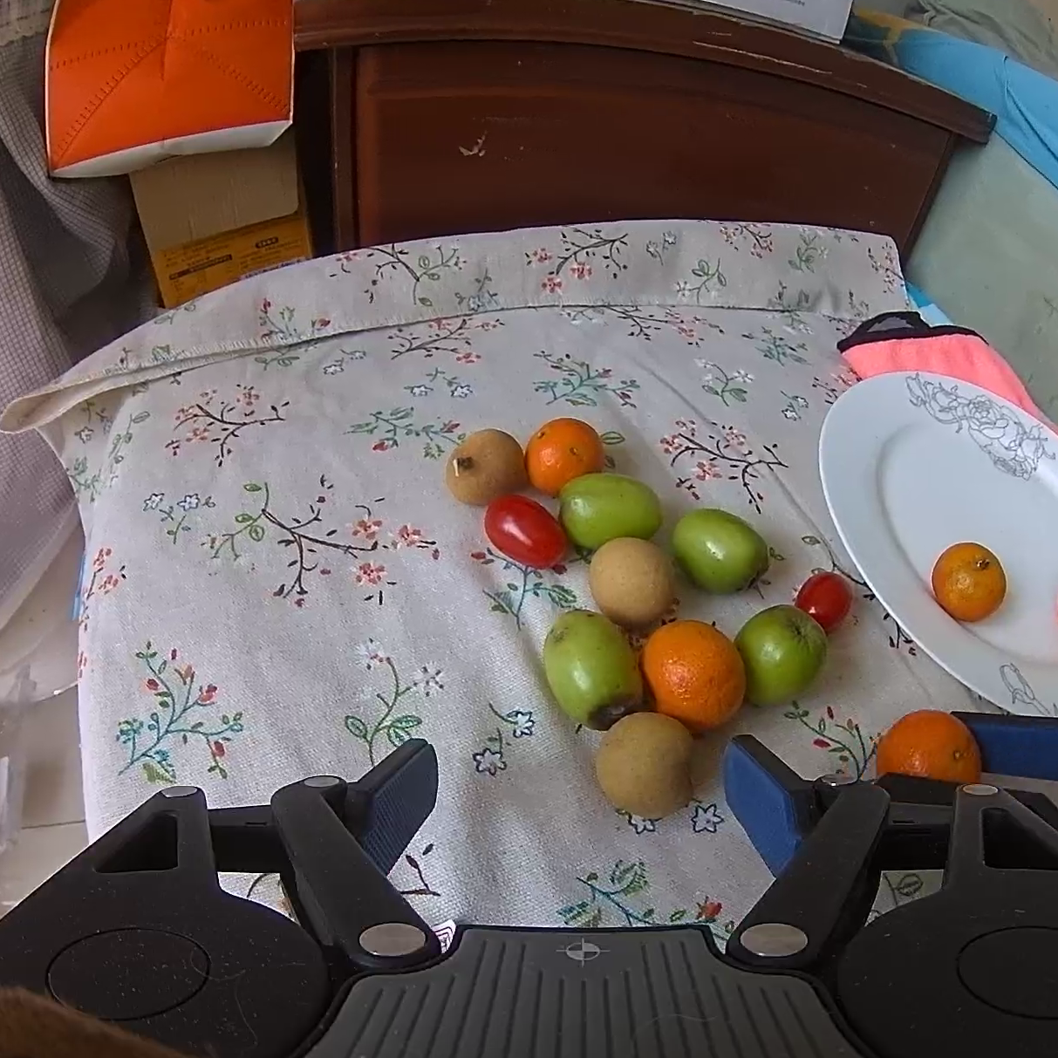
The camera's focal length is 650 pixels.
### How wide do my fingers need to spread to hold the brown fruit located at 643,761?
about 1.0 inches

